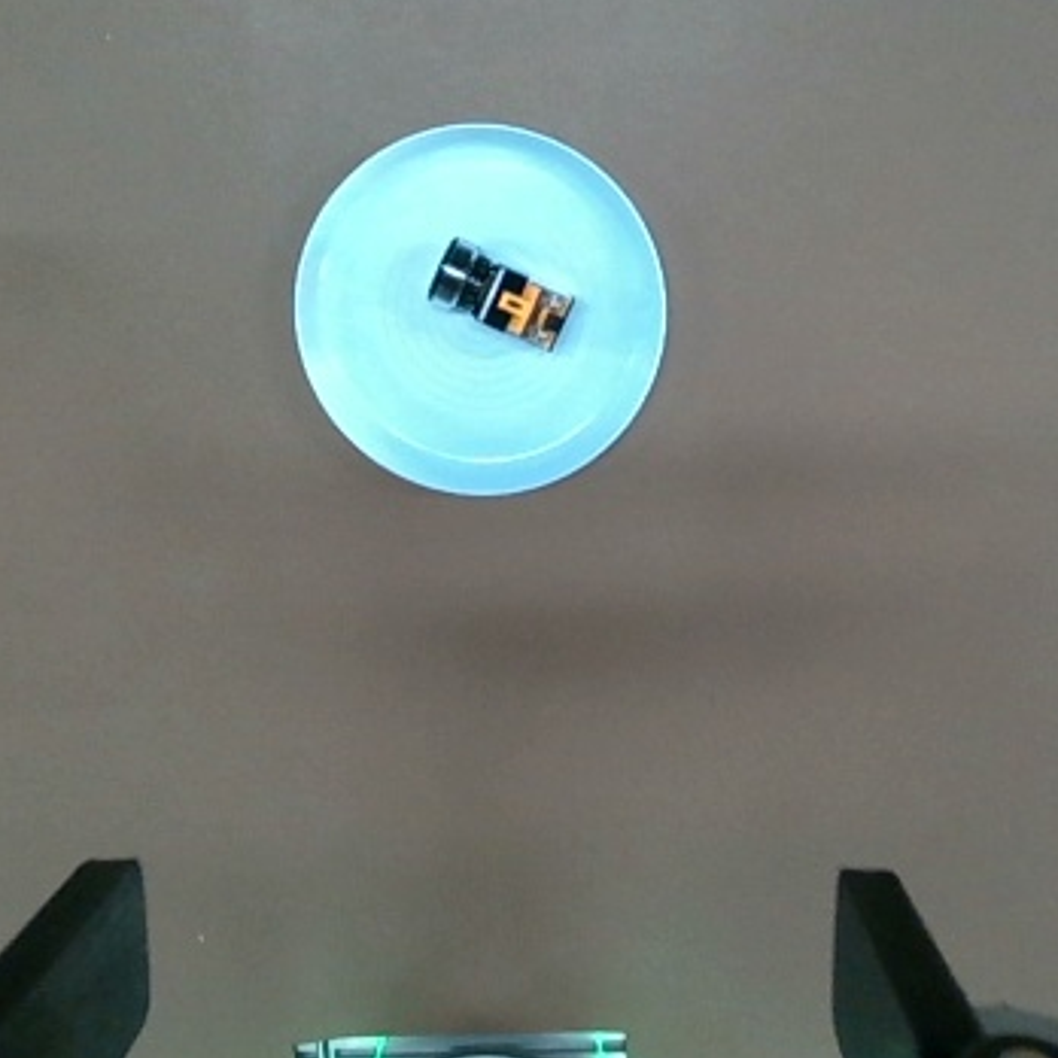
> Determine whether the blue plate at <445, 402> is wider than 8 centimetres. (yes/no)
yes
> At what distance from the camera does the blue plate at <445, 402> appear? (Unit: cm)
61.5 centimetres
